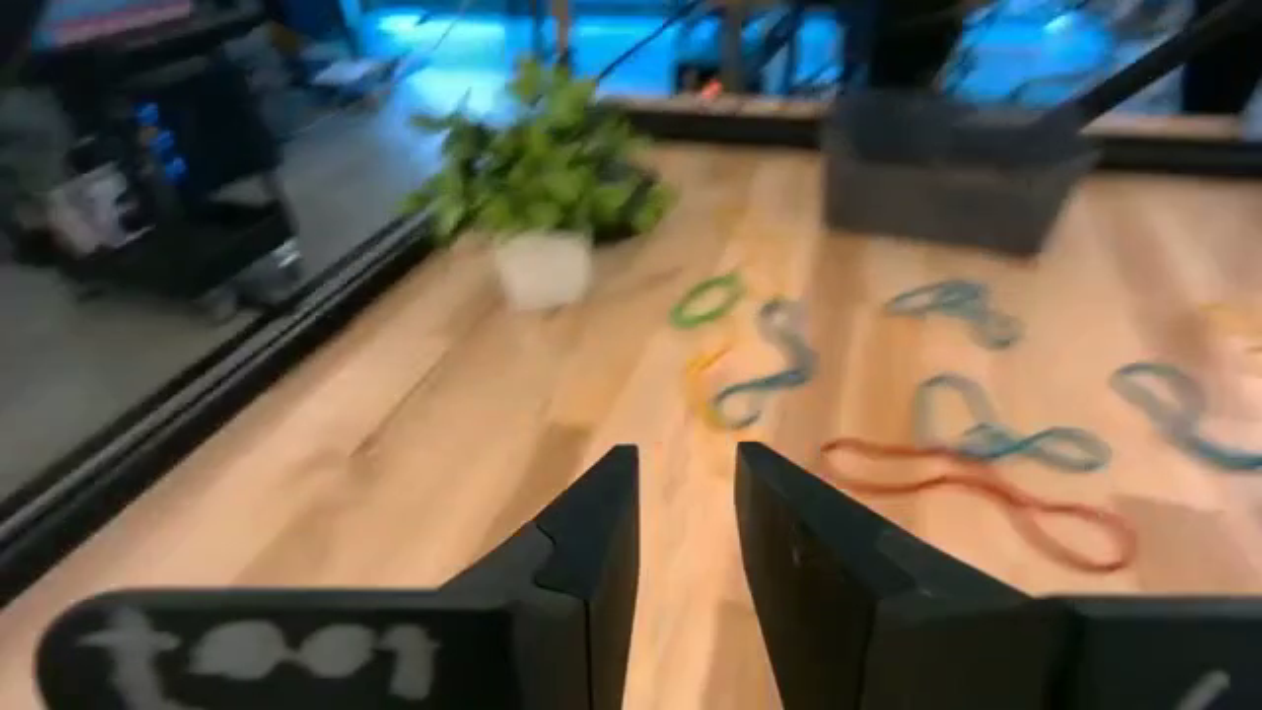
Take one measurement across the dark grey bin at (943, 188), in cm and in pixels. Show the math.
Physical span ≈ 17.8 cm
Edges: (825, 154), (1071, 188)
Span in pixels = sqrt((1071 - 825)^2 + (188 - 154)^2) = 248 px
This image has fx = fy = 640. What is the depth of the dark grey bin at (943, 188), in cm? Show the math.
Depth = focal length * physical span / span in pixels = 640 * 17.8 / 248 = 45.9 cm
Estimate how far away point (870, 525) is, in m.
0.075
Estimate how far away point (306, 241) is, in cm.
239.6
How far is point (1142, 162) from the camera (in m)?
0.611
